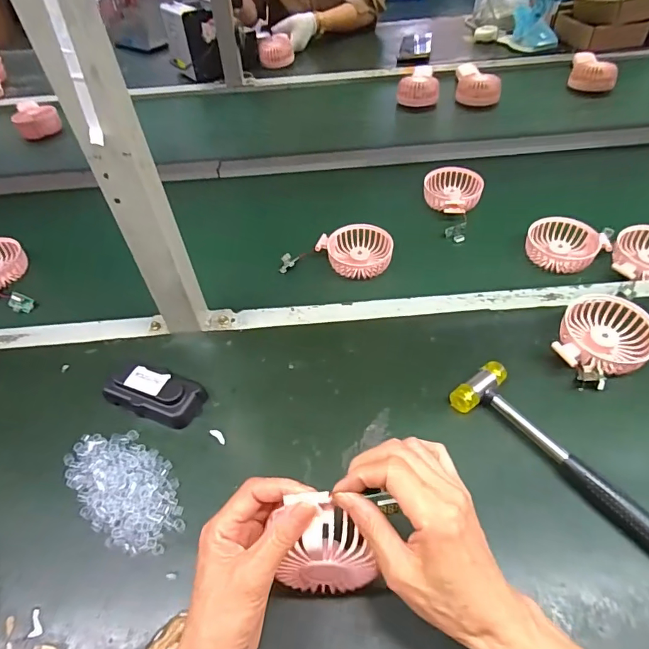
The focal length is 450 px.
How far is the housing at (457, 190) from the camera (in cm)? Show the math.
Endpoints: (422, 189), (483, 189)
True span ≈ 9.5 cm
Apparent span = 483 - 422 = 61 px
Distance = focal length × true span / apparent span = 450 × 9.5 / 61 = 70.1 cm
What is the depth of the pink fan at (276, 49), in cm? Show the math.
Endpoints: (258, 52), (294, 52)
True span ≈ 9.3 cm
Apparent span = 294 - 258 = 36 px
Distance = focal length × true span / apparent span = 450 × 9.3 / 36 = 116.2 cm
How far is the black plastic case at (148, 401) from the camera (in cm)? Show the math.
Endpoints: (114, 378), (200, 412)
True span ≈ 9.7 cm
Apparent span = √((200 - 114)² + (412 - 378)²) = 92 px
Distance = focal length × true span / apparent span = 450 × 9.7 / 92 = 47.4 cm
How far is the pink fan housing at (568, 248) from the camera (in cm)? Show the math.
Endpoints: (527, 231), (610, 252)
True span ≈ 11.8 cm
Apparent span = √((610 - 527)² + (252 - 231)²) = 86 px
Distance = focal length × true span / apparent span = 450 × 11.8 / 86 = 61.7 cm
